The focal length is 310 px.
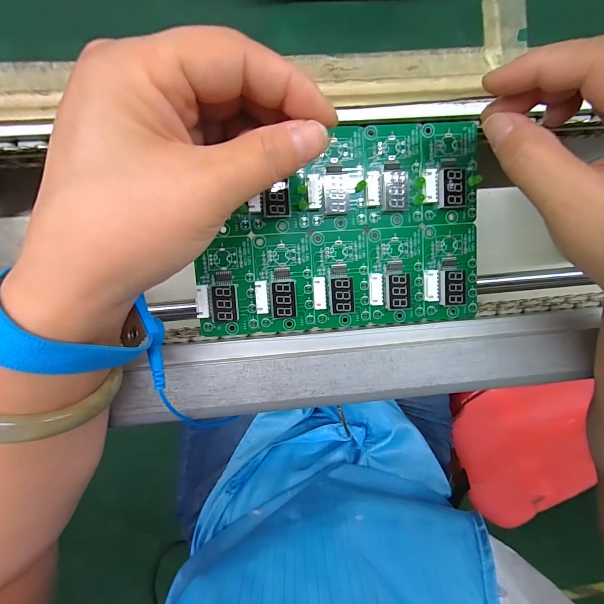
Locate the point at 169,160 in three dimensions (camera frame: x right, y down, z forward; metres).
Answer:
(-0.042, -0.046, 0.102)

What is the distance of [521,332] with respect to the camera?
204 mm

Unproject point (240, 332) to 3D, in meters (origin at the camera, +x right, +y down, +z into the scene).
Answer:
(-0.040, 0.020, 0.205)

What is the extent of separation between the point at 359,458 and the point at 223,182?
11.76 inches

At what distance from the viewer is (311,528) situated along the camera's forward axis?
0.190m

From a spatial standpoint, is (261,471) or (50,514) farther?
(261,471)

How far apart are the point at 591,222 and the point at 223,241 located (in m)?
0.184

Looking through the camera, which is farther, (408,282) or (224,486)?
(224,486)

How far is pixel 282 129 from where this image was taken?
0.123m

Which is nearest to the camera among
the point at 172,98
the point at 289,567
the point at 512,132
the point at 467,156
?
the point at 172,98

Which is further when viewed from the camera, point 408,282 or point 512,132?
point 408,282

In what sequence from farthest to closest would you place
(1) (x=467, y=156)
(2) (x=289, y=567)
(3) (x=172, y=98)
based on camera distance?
(1) (x=467, y=156) → (2) (x=289, y=567) → (3) (x=172, y=98)

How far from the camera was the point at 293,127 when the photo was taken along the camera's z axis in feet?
0.405

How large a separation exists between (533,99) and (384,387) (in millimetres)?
170

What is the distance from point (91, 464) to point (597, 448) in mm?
343

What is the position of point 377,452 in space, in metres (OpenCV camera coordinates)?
(0.078, 0.155, 0.324)

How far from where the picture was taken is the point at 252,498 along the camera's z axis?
1.046 ft

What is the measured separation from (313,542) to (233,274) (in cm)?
16.2

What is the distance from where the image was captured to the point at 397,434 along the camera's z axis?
1.098 ft

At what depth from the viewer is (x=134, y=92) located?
0.096 metres

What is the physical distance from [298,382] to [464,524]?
153mm

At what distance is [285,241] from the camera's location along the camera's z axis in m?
0.199

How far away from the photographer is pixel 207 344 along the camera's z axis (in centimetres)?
20.5
